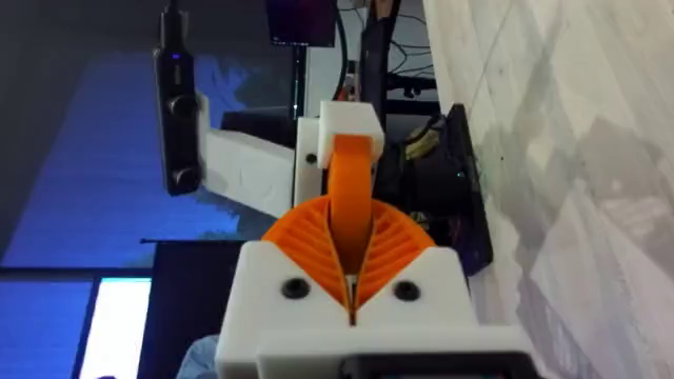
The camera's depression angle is 5°.
